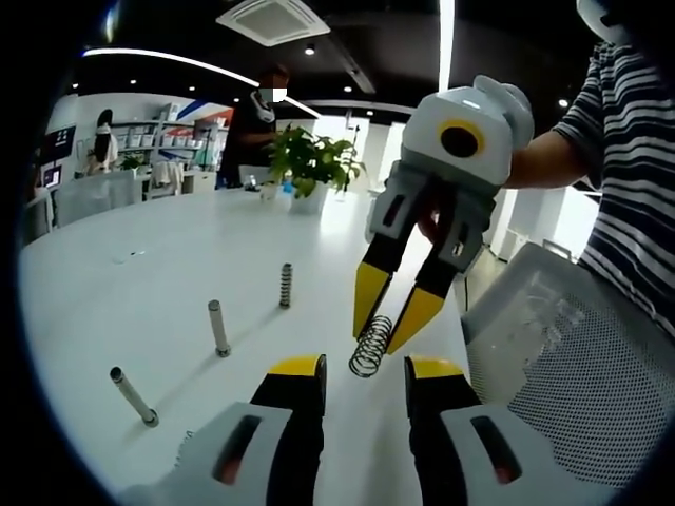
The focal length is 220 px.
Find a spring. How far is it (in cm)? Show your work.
Location: (373, 342)
Edge pixels: (357, 340), (385, 351)
Apparent size = √((385 − 357)² + (351 − 340)²) = 30 px
Actual size ≈ 1.9 cm
Depth = focal length × actual size ÷ apparent size = 220 × 1.9 ÷ 30 = 13.9 cm
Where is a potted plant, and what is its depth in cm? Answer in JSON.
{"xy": [317, 162], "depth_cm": 69.1}
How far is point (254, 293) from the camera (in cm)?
28.7
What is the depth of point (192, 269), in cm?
29.8
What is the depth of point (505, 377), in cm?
19.6
